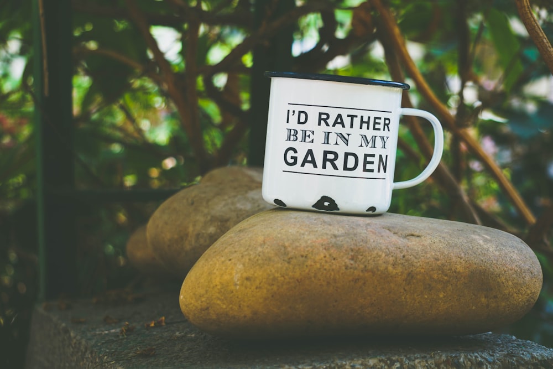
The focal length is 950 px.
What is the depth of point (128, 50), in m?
0.870
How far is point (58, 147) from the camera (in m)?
0.745
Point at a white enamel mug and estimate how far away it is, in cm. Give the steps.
Pixel: (335, 143)
Edge pixels: (267, 140), (442, 146)
Size in the image = √((442 - 267)² + (146 - 140)²) = 175 px
Physical size ≈ 10.5 cm
Depth = focal length · physical size / size in the image = 950 · 10.5 / 175 = 57.0 cm
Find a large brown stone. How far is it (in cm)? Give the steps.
Pixel: (359, 278)
Edge pixels: (185, 281), (539, 275)
Size in the image = √((539 - 185)² + (281 - 275)²) = 354 px
Physical size ≈ 20.8 cm
Depth = focal length · physical size / size in the image = 950 · 20.8 / 354 = 55.8 cm
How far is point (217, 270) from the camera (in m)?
0.551
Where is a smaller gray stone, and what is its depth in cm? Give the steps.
Pixel: (203, 215)
Edge pixels: (153, 254), (261, 171)
Size in the image = √((261 - 153)² + (254 - 171)²) = 136 px
Physical size ≈ 9.7 cm
Depth = focal length · physical size / size in the image = 950 · 9.7 / 136 = 67.8 cm
